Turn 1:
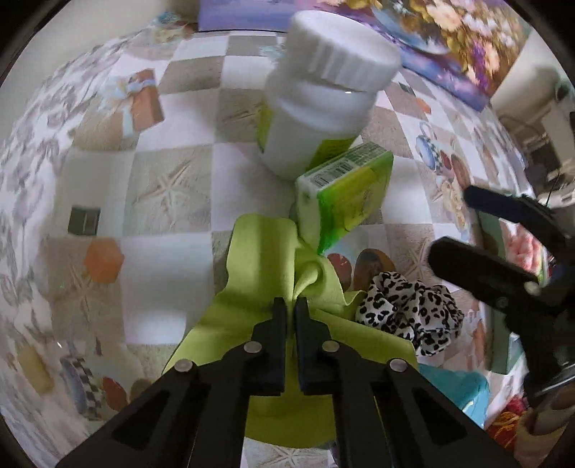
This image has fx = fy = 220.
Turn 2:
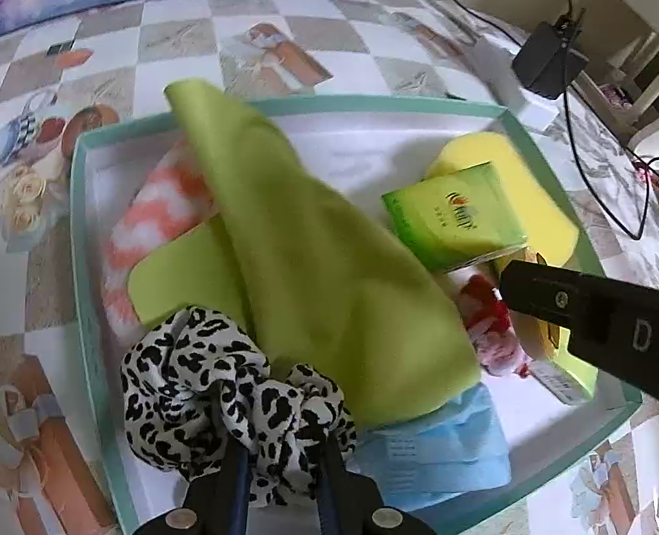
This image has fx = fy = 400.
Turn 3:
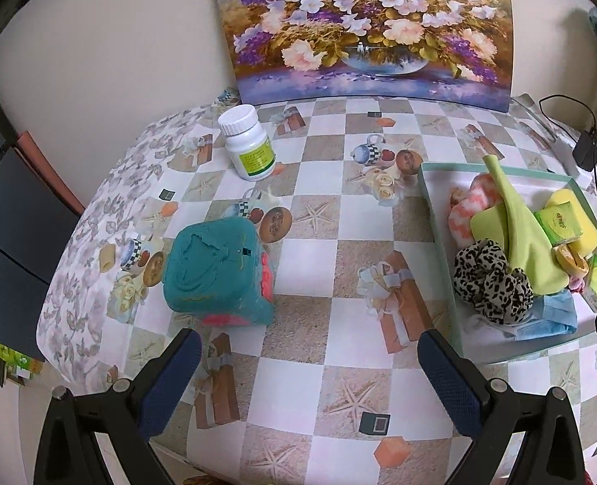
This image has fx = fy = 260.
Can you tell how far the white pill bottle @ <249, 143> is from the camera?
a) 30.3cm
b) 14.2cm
a
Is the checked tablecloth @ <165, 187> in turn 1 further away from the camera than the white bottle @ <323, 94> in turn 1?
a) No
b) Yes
b
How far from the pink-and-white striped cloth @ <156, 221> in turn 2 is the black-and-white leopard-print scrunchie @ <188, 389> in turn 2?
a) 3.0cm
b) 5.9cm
b
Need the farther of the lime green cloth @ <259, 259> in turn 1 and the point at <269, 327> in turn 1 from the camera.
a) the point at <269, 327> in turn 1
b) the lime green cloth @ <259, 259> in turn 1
b
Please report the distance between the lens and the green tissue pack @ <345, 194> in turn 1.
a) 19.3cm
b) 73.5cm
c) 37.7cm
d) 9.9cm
d
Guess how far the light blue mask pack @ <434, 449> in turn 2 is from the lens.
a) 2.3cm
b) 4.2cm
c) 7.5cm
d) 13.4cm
d
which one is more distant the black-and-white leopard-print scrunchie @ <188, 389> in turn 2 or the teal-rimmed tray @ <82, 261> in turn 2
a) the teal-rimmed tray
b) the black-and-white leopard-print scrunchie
a
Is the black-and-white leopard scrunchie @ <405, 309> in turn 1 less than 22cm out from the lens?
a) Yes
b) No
a
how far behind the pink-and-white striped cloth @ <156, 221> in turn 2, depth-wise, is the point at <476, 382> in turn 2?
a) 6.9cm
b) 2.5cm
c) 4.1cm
b
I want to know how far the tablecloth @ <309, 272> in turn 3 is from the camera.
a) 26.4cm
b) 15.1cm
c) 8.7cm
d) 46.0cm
a
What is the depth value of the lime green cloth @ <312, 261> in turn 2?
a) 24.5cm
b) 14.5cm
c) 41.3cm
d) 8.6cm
b
